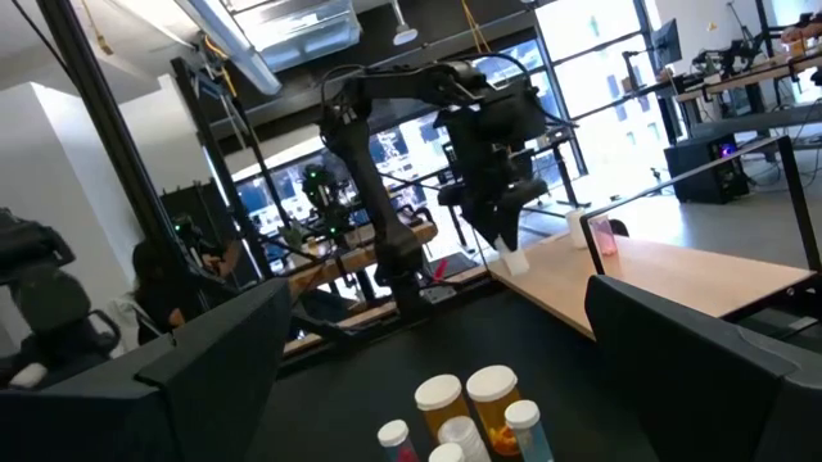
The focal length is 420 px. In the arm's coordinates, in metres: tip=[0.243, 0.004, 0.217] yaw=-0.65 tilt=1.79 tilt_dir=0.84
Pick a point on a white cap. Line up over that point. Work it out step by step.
White cap: at (492, 383)
Spot straight below the gripper: below the picture
Gap right in the picture ≈ 0.009 m
Gap up in the picture ≈ 0.242 m
Picture right, in the arm's axes = (cos(yaw), sin(yaw)) = (cos(-0.65), sin(-0.65)) = (0.796, -0.605)
Picture up, in the arm's axes = (-sin(yaw), cos(yaw)) = (0.605, 0.796)
Move = gap right × picture right + gap up × picture up = 0.009 × (0.796, -0.605) + 0.242 × (0.605, 0.796) = (0.154, 0.187) m
New position = tip + move = (0.243, 0.004) + (0.154, 0.187) = (0.397, 0.191) m
Length of the move = √(0.154² + 0.187²) = 0.242 m
Lined up already (within 0.02 m)? 0.242 ≥ 0.02, so no
